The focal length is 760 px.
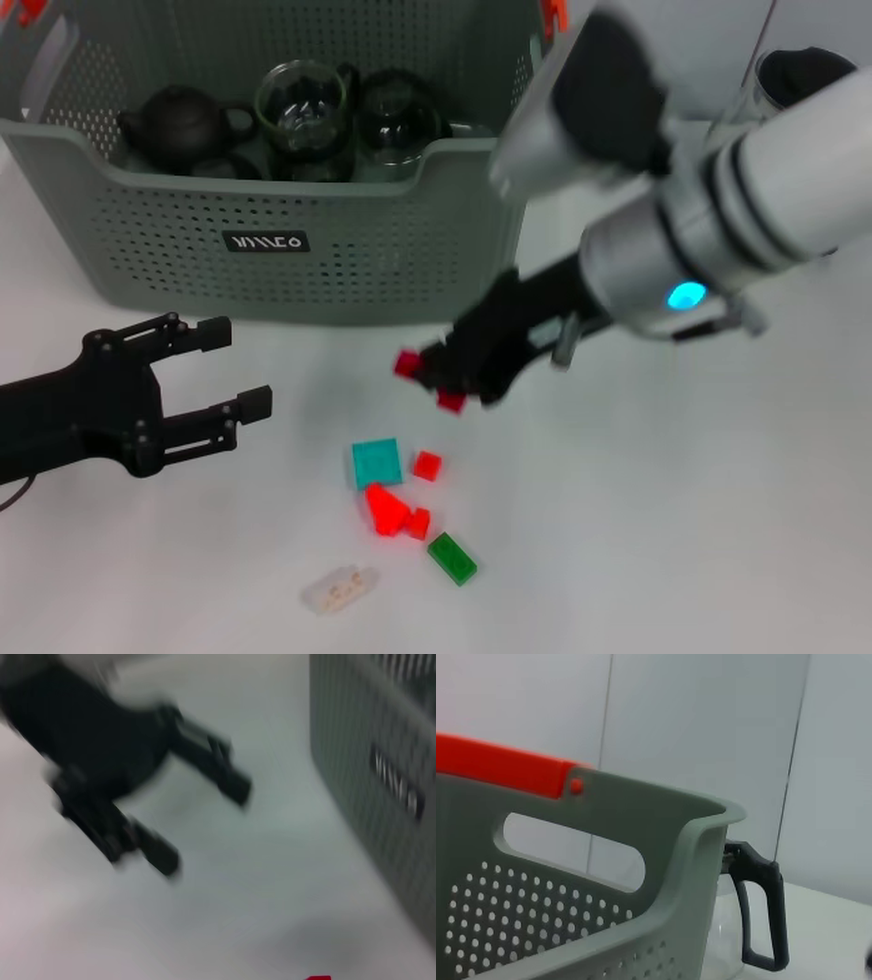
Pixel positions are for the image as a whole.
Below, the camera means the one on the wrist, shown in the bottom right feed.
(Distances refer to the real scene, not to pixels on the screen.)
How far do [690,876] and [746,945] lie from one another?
1.112 feet

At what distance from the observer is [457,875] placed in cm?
48.2

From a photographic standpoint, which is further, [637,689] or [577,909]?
[637,689]

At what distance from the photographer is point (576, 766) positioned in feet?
1.446

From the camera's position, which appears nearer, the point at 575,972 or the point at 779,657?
the point at 575,972

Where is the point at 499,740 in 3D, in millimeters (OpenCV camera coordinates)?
(-116, -57, 577)

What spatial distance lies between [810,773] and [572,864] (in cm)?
42.3

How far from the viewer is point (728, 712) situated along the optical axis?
0.848 m

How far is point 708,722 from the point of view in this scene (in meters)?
0.818

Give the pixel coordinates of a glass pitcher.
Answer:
(746,919)

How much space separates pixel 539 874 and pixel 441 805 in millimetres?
79

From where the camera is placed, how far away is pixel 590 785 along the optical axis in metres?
0.435

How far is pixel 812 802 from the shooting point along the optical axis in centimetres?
99.3

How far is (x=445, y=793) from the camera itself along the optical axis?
48.1cm

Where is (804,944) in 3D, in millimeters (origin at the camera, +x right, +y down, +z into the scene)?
(151, 129, 763)

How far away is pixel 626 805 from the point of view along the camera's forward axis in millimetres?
419

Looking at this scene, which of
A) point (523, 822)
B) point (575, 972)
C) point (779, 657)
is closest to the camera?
point (575, 972)
